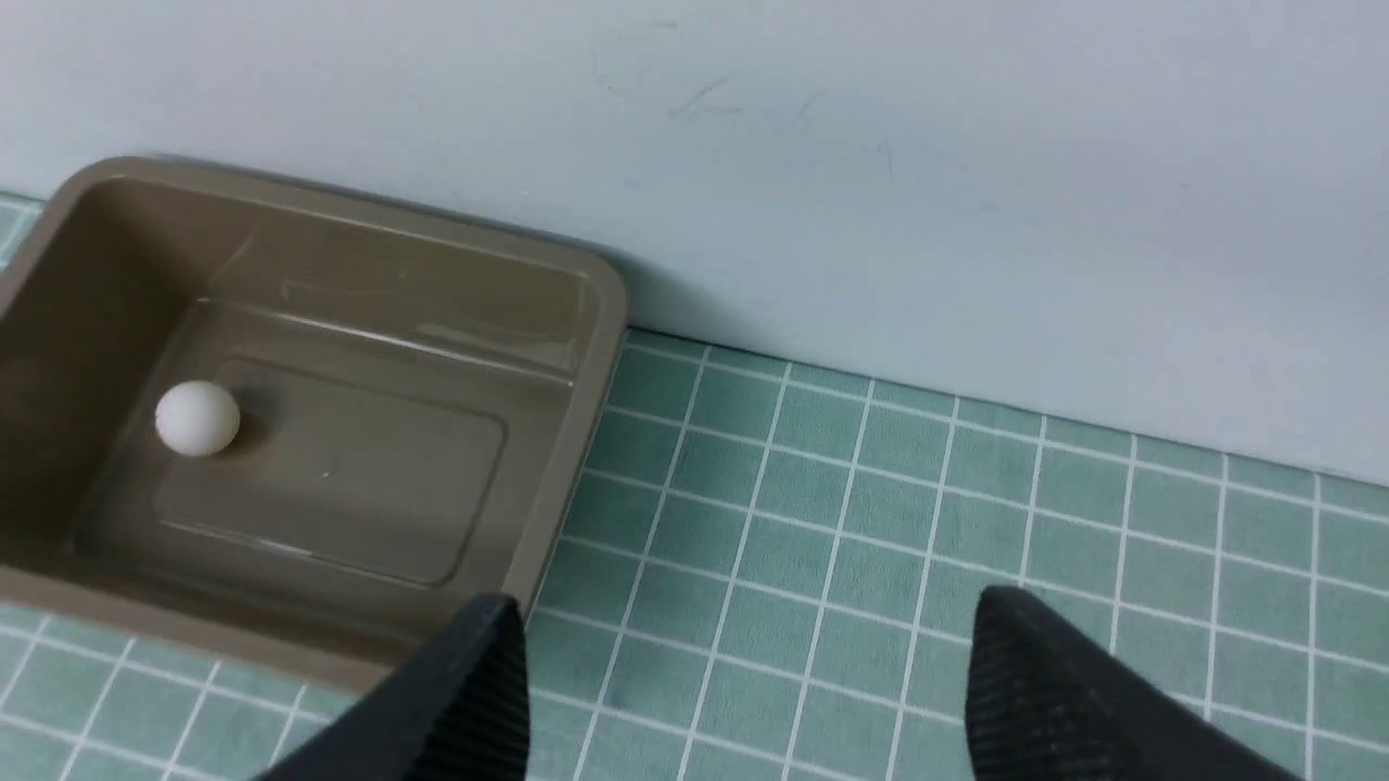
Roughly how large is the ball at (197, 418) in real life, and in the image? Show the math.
Real size ≈ 4.0 cm
Opposite edges: (197, 381), (197, 456)
Size in the image = 456 − 381 = 75 px
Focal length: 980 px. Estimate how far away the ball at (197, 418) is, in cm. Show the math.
Distance from the camera = focal length × real size ÷ size in the image = 980 × 4.0 ÷ 75 = 52.3 cm
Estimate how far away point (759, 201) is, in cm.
42.9
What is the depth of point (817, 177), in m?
0.403
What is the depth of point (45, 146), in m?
0.557
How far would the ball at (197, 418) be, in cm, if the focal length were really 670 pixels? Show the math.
Distance from the camera = focal length × real size ÷ size in the image = 670 × 4.0 ÷ 75 = 35.7 cm
